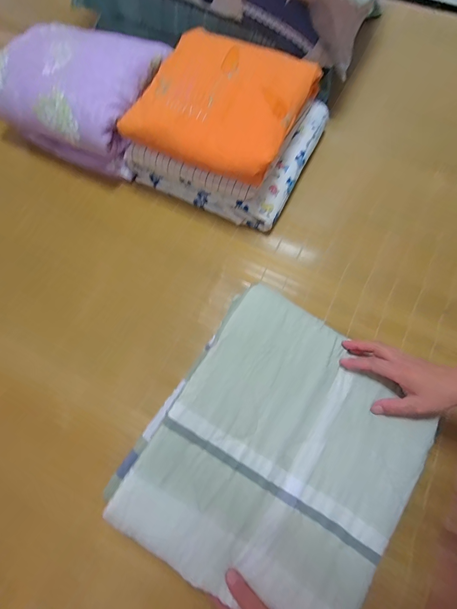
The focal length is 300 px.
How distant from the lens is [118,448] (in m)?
0.534

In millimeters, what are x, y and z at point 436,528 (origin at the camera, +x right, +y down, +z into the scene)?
(333, 358, 482)

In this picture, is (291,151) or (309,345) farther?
(291,151)

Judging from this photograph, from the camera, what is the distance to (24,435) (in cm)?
54.1

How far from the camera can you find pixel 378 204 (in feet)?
2.235

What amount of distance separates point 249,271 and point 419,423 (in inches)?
15.21

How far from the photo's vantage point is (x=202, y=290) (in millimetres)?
619

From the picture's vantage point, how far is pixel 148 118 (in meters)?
0.550

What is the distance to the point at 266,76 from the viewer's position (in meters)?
0.581

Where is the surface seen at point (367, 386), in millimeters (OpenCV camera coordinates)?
(213, 125, 460)

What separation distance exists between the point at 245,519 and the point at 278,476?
68mm

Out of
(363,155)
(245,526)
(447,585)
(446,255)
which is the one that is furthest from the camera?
(363,155)

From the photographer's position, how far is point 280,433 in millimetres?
425

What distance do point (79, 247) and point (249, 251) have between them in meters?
0.376

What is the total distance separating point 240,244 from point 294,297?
16.0 cm

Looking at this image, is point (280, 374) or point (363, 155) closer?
point (280, 374)

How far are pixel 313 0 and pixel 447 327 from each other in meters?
0.685

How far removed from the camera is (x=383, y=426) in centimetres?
42.9

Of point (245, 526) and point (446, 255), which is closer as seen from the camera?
point (245, 526)

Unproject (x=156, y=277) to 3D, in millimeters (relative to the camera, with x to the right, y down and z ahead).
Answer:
(-148, -56, 619)

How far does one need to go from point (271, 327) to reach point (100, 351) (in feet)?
1.085

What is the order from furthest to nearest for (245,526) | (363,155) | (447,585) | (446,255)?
(363,155)
(446,255)
(447,585)
(245,526)

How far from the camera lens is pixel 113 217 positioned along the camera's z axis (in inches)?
27.13
